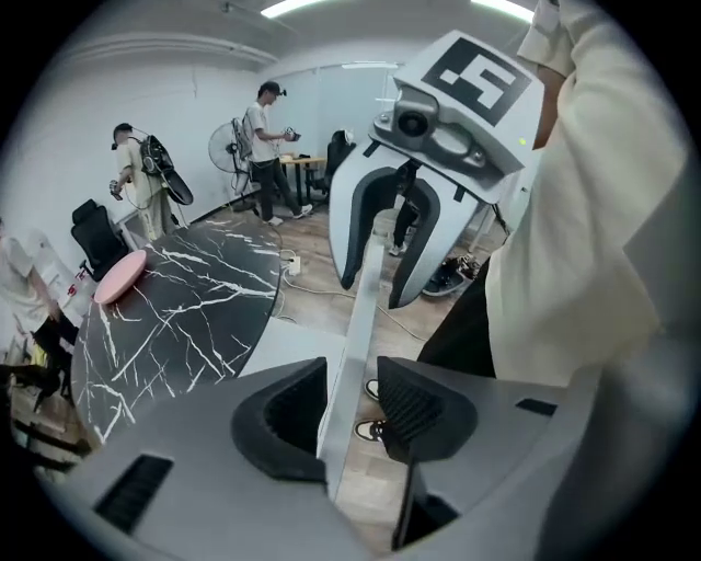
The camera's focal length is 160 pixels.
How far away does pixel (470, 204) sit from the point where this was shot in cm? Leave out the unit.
10.8
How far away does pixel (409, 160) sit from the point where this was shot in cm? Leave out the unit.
11.2
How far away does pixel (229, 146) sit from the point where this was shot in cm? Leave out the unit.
179.2
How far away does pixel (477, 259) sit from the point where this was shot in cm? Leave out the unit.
177.2
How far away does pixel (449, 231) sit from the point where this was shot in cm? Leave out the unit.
11.2
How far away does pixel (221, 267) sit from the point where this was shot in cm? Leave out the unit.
36.2
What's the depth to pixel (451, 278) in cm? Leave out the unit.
132.9
